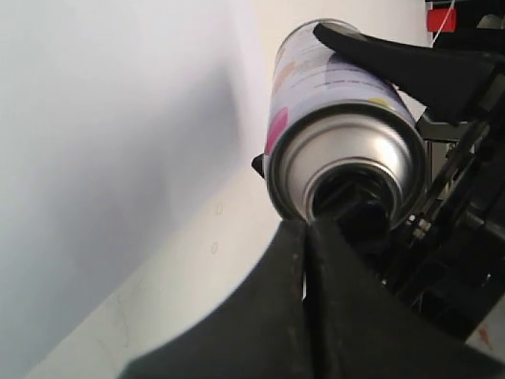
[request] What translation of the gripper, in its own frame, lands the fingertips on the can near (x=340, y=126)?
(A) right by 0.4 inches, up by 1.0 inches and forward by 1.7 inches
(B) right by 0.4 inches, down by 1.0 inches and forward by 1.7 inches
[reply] A
